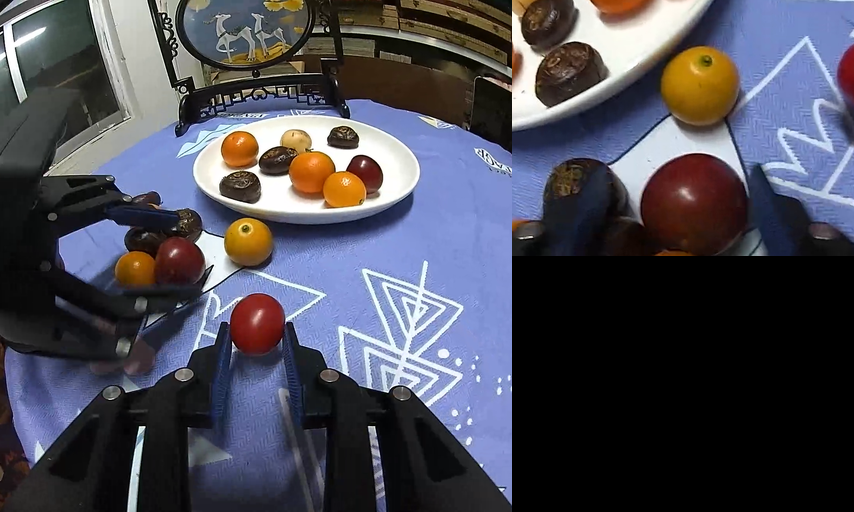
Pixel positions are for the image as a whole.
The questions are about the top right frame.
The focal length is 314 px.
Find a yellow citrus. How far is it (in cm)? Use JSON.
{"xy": [699, 85], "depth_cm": 12.9}
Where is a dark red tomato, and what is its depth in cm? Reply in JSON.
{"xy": [694, 204], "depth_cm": 10.2}
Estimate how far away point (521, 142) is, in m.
0.181
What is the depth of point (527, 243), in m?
0.069
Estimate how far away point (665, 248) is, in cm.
10.8
